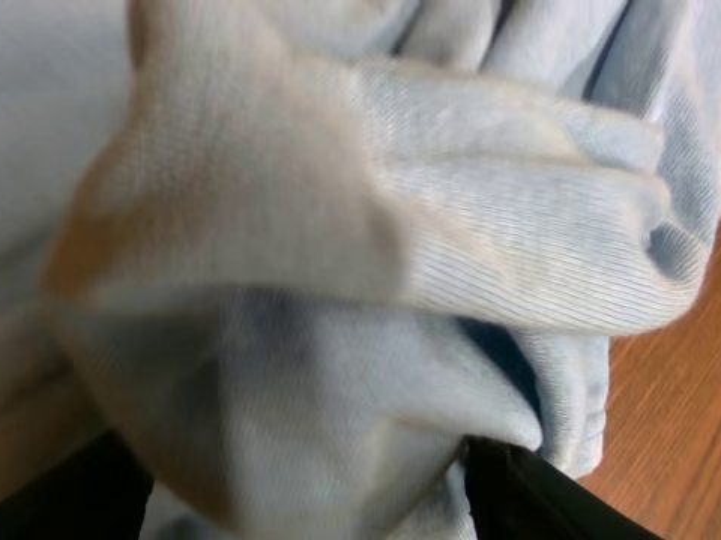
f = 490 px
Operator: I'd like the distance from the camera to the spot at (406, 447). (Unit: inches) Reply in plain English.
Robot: Seen from the camera, the spot at (406, 447) lies at a depth of 3.7 inches.
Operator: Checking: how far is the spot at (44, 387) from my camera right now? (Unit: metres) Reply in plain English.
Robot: The spot at (44, 387) lies at roughly 0.110 metres from the camera.
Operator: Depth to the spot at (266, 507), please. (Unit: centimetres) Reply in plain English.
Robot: The range from the camera to the spot at (266, 507) is 8.5 centimetres.
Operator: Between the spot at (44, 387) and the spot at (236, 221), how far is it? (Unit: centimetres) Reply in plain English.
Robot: The spot at (236, 221) and the spot at (44, 387) are 7.7 centimetres apart.
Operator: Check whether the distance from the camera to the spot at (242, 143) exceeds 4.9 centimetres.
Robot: yes
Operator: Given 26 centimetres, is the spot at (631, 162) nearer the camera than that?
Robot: yes
